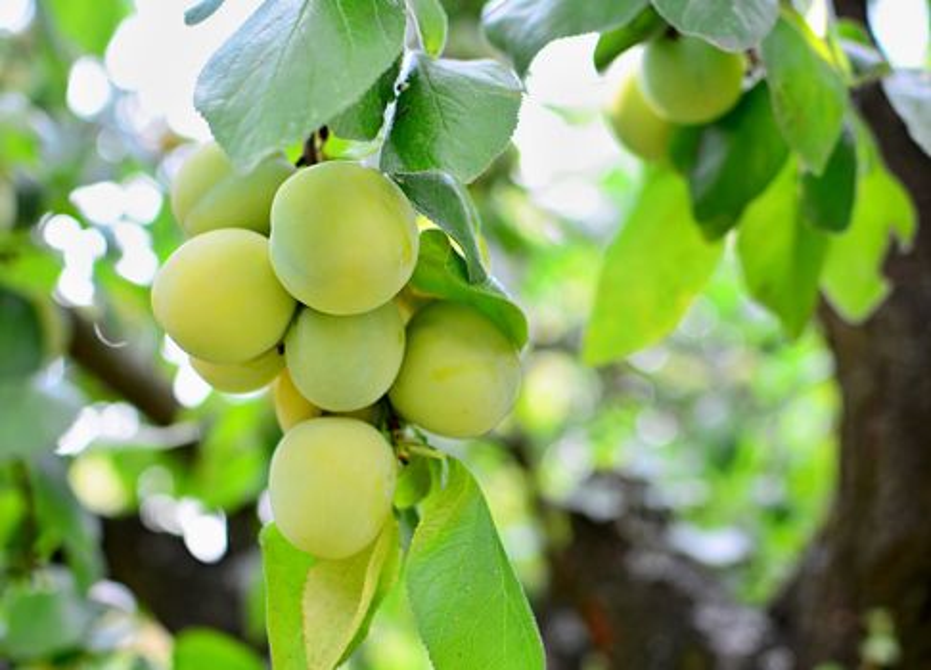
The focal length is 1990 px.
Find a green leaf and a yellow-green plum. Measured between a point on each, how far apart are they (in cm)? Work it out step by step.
Green leaf: at (650, 272), depth ≈ 73.0 cm
Yellow-green plum: at (343, 238), depth ≈ 48.0 cm
Difference across the image ≈ 9.7 cm
Depth difference = 73.0 - 48.0 = 25.0 cm
Distance = √(difference across the image² + depth difference²) = √(9.7² + 25.0²) = 26.8 cm
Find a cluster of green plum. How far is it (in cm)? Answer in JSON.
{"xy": [324, 332], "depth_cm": 49.9}
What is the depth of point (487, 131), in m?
0.489
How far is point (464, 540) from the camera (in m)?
0.515
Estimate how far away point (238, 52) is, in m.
0.476
